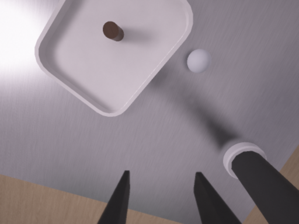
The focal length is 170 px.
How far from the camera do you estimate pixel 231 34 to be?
0.31 meters

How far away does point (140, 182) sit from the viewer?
423 millimetres

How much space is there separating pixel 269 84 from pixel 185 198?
0.33 meters

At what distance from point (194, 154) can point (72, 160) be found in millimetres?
293

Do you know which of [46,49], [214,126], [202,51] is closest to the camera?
[202,51]

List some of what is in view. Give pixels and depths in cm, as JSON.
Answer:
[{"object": "tray", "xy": [107, 60], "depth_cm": 32.7}, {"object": "ball", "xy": [199, 60], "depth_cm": 28.7}, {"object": "cylinder", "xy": [113, 31], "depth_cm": 26.3}]

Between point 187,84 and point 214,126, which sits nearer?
point 187,84

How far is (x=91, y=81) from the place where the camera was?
34.1 centimetres

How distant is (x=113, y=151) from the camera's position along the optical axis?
0.40 meters

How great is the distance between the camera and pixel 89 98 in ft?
1.13

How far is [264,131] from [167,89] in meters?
0.24

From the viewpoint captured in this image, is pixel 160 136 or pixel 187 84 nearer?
pixel 187 84

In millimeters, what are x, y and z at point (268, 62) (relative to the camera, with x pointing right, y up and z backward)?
(231, 96, -326)

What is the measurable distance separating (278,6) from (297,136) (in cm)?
27.4

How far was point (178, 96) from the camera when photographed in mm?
350

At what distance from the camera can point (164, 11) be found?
29.8 cm

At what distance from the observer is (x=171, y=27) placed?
0.31 m

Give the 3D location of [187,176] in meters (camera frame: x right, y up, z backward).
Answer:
(0.093, -0.160, -0.414)
